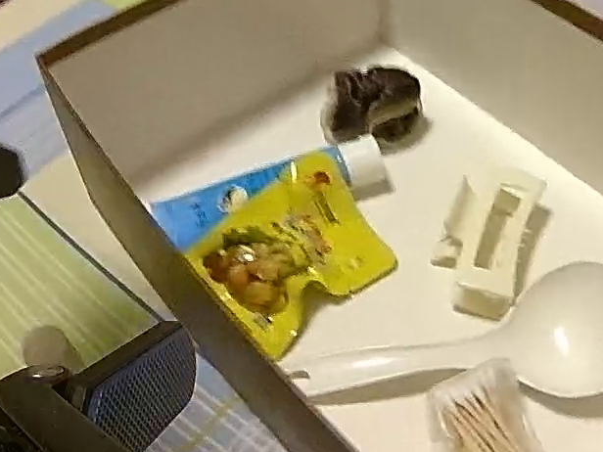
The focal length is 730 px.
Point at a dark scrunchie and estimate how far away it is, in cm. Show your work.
Location: (375, 103)
Opposite edges: (328, 104), (421, 106)
Span in pixels = sqrt((421 - 328)**2 + (106 - 104)**2) = 93 px
Physical span ~ 5.8 cm
Distance = focal length * physical span / span in pixels = 730 * 5.8 / 93 = 45.5 cm
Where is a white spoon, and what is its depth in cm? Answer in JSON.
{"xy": [564, 333], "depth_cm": 35.1}
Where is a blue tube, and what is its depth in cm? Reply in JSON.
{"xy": [363, 161], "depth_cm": 42.6}
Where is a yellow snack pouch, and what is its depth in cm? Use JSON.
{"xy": [285, 249], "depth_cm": 38.3}
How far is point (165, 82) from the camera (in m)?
0.418
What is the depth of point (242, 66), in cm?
45.7
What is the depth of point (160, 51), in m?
0.403
